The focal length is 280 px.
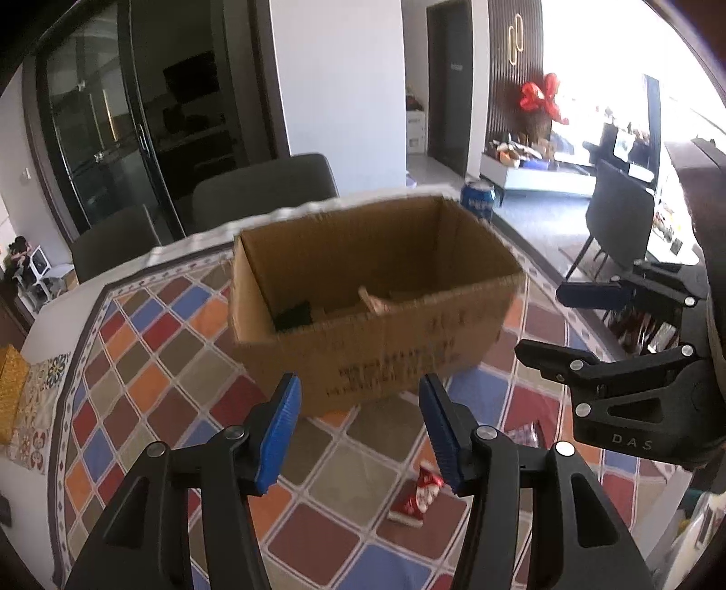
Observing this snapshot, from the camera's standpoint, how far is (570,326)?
334 millimetres

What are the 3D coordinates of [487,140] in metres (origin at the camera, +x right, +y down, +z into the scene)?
(1.164, -1.532, 2.016)

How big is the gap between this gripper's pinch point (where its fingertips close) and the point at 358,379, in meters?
0.109

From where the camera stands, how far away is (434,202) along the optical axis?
0.294 metres

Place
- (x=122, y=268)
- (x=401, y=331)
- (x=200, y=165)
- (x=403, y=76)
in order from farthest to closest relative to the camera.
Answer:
(x=200, y=165)
(x=403, y=76)
(x=122, y=268)
(x=401, y=331)

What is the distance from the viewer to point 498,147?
6.122 ft

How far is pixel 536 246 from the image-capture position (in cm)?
169.8

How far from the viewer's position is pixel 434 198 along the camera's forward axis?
29.1cm

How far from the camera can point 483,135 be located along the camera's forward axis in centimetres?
201.2

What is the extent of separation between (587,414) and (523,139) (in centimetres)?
281.5

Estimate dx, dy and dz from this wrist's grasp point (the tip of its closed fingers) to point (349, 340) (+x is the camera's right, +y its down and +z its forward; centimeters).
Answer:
(-0.7, -1.3, 5.8)

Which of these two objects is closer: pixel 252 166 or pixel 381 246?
pixel 381 246

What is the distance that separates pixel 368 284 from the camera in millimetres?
359

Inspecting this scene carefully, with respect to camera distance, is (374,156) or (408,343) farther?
(374,156)

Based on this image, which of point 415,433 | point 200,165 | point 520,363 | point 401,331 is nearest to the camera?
point 401,331

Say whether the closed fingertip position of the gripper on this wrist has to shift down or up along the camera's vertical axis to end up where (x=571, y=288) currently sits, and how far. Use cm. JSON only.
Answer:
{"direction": "up", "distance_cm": 4.8}

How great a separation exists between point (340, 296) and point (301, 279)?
0.061 meters

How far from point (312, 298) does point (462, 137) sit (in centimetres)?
304.9

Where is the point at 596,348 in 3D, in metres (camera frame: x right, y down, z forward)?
(0.353, 0.060, 0.302)

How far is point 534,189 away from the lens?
200.9 cm

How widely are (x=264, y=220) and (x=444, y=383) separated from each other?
20.39 inches

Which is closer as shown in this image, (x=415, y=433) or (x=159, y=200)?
(x=415, y=433)

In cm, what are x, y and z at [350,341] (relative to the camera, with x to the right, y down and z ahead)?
(-0.6, 2.3, 19.1)

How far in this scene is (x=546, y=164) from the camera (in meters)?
1.831

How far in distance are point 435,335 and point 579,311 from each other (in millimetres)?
328

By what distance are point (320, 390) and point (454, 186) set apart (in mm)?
2692

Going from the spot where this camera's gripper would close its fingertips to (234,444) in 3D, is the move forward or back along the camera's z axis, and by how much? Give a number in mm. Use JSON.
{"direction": "back", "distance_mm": 61}
